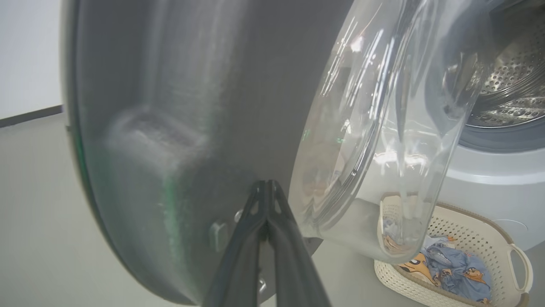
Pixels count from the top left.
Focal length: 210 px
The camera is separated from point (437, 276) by 48.7 centimeters.
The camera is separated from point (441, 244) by 54.2 centimeters.
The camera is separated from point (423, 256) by 50.7 centimeters.
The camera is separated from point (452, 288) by 46.4 centimeters.
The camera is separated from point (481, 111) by 40.4 centimeters.
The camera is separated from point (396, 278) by 44.6 centimeters.
